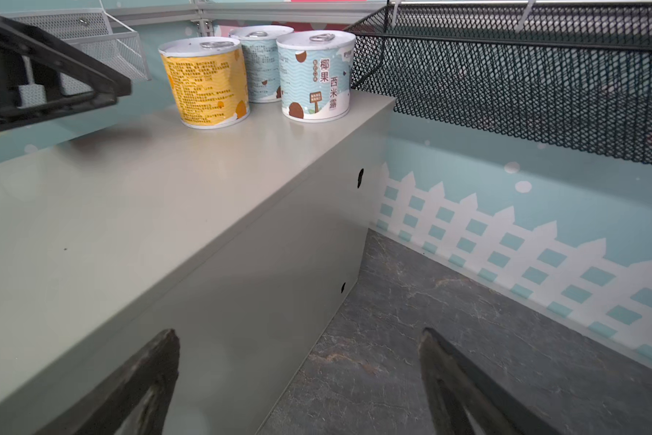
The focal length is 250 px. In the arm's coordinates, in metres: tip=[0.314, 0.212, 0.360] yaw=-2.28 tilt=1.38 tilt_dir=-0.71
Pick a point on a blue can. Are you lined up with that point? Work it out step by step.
Blue can: pixel (258, 37)
Where the gripper would land if lowered vertically: (295, 347)
Gap right in the image ~ -0.035 m
Gap up in the image ~ 0.262 m
Image right, in the arm's axes = (cos(yaw), sin(yaw)) = (cos(-2.28), sin(-2.28)) = (-0.651, -0.759)
Image up, in the arm's axes = (-sin(yaw), cos(yaw)) = (0.759, -0.651)
Move = gap right * image right + gap up * image up = -0.035 * (-0.651, -0.759) + 0.262 * (0.759, -0.651) = (0.222, -0.144) m
Goal = tip + move = (0.314, 0.212) + (0.222, -0.144) = (0.536, 0.068) m
Length of the move = sqrt(0.222**2 + (-0.144)**2) = 0.265 m
Lined up (within 0.02 m)? 0.265 >= 0.02, so no
